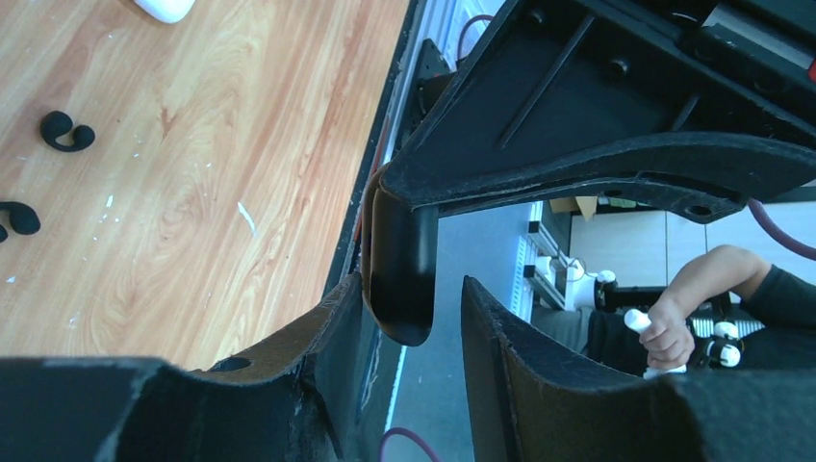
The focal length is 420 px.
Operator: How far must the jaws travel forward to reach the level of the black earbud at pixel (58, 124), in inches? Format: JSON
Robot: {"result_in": 5.2}
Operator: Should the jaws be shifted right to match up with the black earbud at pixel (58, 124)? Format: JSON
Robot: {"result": false}
